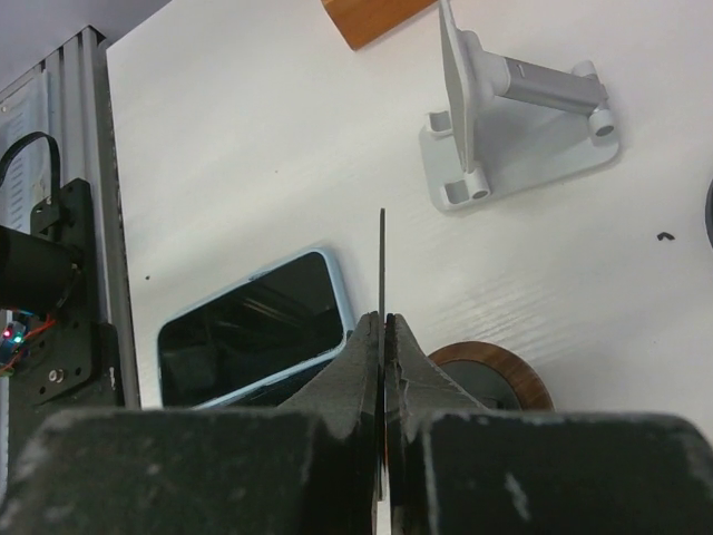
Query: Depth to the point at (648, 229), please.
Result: Around 9.5 in
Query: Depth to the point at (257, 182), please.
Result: Around 14.8 in
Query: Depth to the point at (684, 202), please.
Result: Around 9.4 in
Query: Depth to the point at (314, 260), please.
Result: Around 12.5 in
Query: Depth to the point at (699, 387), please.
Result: Around 8.4 in
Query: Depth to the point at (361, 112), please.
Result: Around 13.8 in
